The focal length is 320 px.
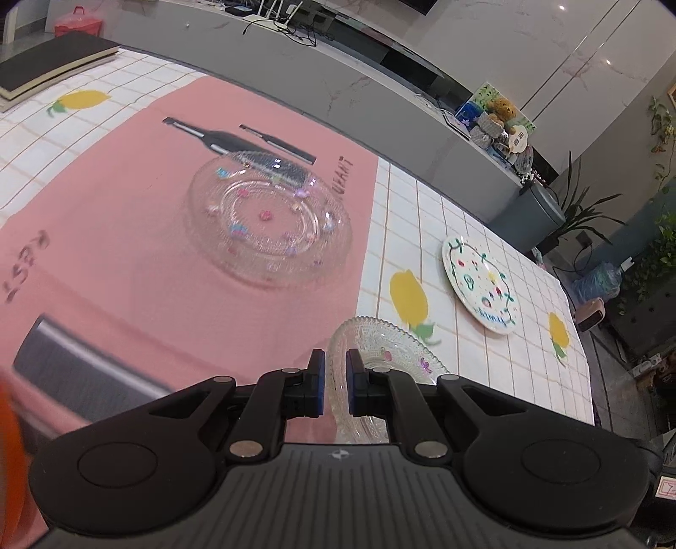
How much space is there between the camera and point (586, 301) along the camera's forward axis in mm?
1625

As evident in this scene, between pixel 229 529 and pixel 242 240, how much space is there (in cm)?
22.2

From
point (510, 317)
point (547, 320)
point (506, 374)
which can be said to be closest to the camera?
point (506, 374)

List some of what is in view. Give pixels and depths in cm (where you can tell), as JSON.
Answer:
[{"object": "small clear glass plate", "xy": [392, 350]}, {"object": "white painted plate", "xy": [482, 287], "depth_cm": 36.7}, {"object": "pink mat", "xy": [126, 236], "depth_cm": 18.9}, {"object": "black book", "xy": [50, 63]}, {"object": "grey counter", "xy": [338, 85], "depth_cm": 116.8}, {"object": "larger clear glass bowl", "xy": [270, 228]}]

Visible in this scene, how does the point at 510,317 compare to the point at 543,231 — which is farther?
the point at 543,231

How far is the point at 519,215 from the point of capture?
4.286 feet

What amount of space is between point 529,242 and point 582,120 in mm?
829

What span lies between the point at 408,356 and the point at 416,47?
1.554 m

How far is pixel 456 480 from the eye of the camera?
4.9 centimetres

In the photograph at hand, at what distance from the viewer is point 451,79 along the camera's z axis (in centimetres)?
128.0

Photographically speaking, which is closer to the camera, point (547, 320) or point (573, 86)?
point (547, 320)

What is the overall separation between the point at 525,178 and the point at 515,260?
48.50 inches

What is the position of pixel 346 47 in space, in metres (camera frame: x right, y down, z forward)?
(0.036, -1.155, 1.239)

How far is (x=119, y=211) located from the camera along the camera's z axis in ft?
0.638

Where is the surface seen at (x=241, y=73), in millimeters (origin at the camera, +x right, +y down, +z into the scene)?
(-442, -949, 1155)

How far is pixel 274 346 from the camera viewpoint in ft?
0.672

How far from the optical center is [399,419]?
7.3cm

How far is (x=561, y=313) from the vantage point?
50.4 centimetres
